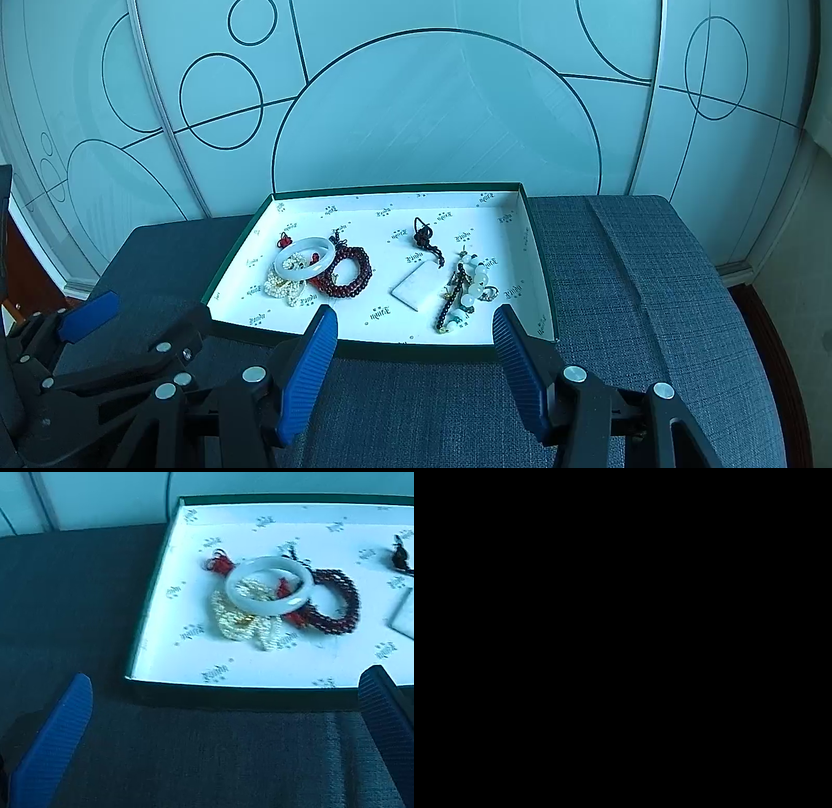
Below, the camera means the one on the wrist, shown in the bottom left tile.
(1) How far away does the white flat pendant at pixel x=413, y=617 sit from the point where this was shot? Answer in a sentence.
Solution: The z-distance from the camera to the white flat pendant at pixel x=413, y=617 is 28.2 cm.
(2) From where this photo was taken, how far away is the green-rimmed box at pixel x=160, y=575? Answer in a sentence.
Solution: Along the camera's viewing axis, the green-rimmed box at pixel x=160, y=575 is 31.5 cm out.
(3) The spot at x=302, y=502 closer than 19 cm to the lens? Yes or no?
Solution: No.
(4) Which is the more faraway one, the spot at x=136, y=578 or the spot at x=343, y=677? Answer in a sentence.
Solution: Of the spot at x=136, y=578 and the spot at x=343, y=677, the one sitting further away is the spot at x=136, y=578.
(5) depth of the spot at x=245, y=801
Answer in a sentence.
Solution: The distance between the lens and the spot at x=245, y=801 is 22.6 cm.
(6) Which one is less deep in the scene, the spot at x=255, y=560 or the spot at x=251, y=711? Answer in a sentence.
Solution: In the depth comparison of the spot at x=255, y=560 and the spot at x=251, y=711, the closer one is the spot at x=251, y=711.
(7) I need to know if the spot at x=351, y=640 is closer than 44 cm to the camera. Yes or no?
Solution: Yes.
